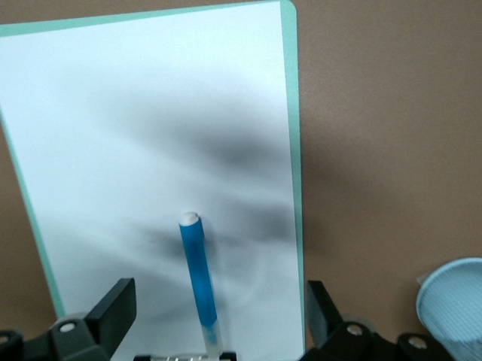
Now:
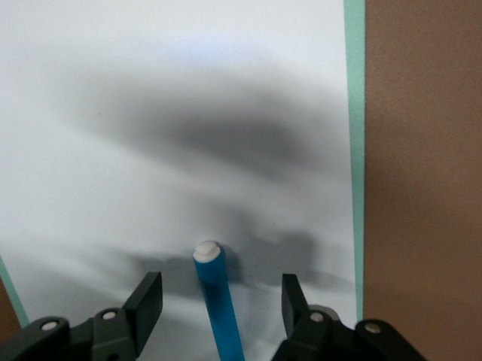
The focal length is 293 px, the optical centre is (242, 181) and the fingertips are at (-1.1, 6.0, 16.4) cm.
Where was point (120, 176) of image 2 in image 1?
[129, 164]
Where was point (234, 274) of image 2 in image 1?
[209, 237]
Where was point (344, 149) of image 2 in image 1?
[285, 142]
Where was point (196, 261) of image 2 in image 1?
[180, 225]
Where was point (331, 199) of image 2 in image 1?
[277, 178]
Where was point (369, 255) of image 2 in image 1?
[306, 217]
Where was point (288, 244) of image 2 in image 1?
[248, 215]
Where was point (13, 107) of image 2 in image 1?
[57, 112]
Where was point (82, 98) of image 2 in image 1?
[106, 107]
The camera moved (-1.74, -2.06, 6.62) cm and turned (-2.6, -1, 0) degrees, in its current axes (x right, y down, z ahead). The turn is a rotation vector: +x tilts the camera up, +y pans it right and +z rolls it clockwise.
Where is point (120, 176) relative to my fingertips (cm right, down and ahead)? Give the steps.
Same point in image 1: (129, 164)
Lens distortion: small
Without the rotation = (129, 164) rotated by (2.6, 1, 0) degrees = (134, 151)
Disparity in y = 151 - 176 = -25 px
Pixels from centre = 151 - 181 = -30 px
Depth = (focal length * move down - pixels from centre * move ahead) / disparity = (293 * (-2.06) - (-30) * 6.62) / (-25) = (-603.58 - (-198.6)) / (-25) = -404.98 / (-25) = 16.2 cm
Right of the camera = (x - centre x) * depth / focal length = (120 - 242) * 16.2 / 293 = -6.7 cm
Down from the camera = (y - centre y) * depth / focal length = (176 - 181) * 16.2 / 293 = -0.3 cm
Offset = (right, down, depth) - fingertips = (-6.7, -0.3, 16.2) - (-1.1, 6.0, 16.4) = (-5.6, -6.3, -0.2) cm
Between the fingers? no
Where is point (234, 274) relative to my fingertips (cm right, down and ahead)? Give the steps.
Same point in image 1: (209, 237)
Lens distortion: small
Without the rotation = (209, 237) rotated by (2.6, 1, 0) degrees = (214, 223)
Disparity in y = 223 - 274 = -51 px
Pixels from centre = 223 - 181 = 42 px
Depth = (focal length * move down - pixels from centre * move ahead) / disparity = (293 * (-2.06) - 42 * 6.62) / (-51) = (-603.58 - 278.04) / (-51) = -881.62 / (-51) = 17.3 cm
Right of the camera = (x - centre x) * depth / focal length = (234 - 242) * 17.3 / 293 = -0.5 cm
Down from the camera = (y - centre y) * depth / focal length = (274 - 181) * 17.3 / 293 = 5.5 cm
Offset = (right, down, depth) - fingertips = (-0.5, 5.5, 17.3) - (-1.1, 6.0, 16.4) = (0.6, -0.5, 0.9) cm
Between the fingers? maybe
